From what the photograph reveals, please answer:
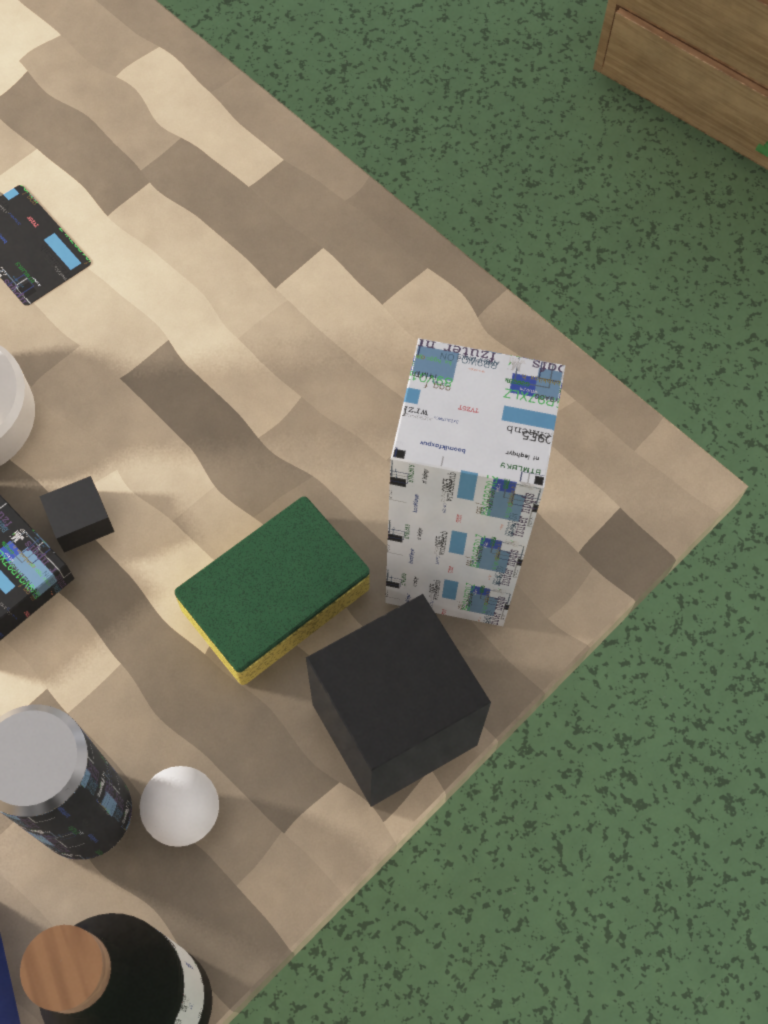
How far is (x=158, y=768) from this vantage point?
28.99 inches

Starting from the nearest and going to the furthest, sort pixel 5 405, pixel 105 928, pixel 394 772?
pixel 105 928, pixel 394 772, pixel 5 405

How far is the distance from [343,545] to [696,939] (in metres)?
0.998

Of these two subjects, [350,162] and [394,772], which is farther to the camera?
[350,162]

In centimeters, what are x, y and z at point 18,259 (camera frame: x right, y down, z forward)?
(-24.7, -17.0, 87.4)

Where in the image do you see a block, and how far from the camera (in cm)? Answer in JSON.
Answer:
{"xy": [76, 514], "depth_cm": 77.5}

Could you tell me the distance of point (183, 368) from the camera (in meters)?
0.842

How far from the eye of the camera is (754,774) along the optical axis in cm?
161.6

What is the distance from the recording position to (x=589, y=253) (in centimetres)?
192.9

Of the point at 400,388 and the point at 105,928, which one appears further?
the point at 400,388

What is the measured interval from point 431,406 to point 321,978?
3.564ft

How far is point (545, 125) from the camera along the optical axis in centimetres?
202.5

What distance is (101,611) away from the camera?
2.539 feet

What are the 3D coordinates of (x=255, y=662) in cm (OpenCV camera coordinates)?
(-7.3, 8.6, 73.7)

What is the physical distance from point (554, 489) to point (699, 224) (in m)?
1.272

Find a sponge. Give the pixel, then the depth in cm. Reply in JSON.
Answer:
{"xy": [273, 589], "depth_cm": 74.7}

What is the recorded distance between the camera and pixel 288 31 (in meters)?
2.097

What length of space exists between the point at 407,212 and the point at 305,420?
0.175 meters

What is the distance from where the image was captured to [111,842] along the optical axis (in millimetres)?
704
